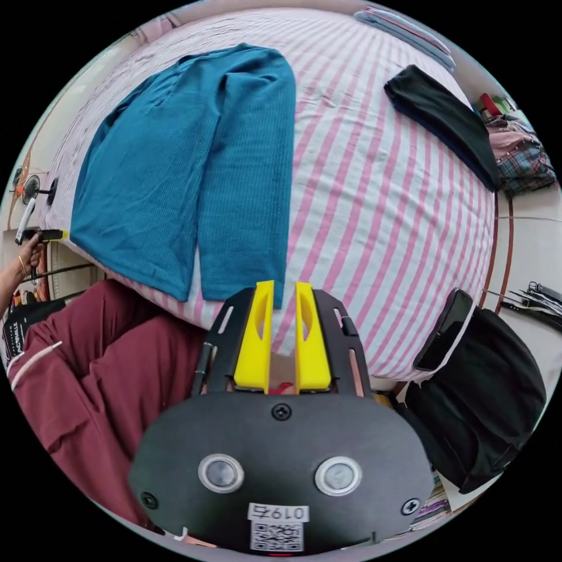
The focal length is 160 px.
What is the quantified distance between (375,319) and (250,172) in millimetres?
277

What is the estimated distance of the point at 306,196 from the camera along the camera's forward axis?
19.6 centimetres

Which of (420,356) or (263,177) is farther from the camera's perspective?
(420,356)

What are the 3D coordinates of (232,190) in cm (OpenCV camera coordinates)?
(-7.0, -13.1, 19.9)

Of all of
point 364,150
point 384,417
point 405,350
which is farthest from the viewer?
point 405,350

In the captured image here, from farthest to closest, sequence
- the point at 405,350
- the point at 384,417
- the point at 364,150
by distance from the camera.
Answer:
the point at 405,350, the point at 364,150, the point at 384,417

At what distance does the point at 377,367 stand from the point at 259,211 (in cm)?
31.5

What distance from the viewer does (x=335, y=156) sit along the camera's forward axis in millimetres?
181

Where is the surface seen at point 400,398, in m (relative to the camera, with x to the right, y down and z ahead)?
(0.832, 0.798, 0.819)

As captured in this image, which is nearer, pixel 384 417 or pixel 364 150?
pixel 384 417

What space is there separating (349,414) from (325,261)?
0.18 meters

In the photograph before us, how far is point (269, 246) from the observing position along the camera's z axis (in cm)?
20.5

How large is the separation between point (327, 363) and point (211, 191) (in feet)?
0.81

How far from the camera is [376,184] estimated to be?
0.18m

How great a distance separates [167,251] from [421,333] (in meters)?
0.45

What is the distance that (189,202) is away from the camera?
201 millimetres

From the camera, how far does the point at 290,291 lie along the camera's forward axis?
21.6cm

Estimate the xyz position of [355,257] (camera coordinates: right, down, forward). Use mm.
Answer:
(96, -36, 203)

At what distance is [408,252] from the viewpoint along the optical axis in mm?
195

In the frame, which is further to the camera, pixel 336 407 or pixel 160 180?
pixel 160 180

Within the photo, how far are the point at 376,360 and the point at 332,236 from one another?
0.21 metres

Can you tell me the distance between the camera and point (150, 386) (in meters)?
0.18

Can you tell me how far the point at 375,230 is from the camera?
19.4 centimetres
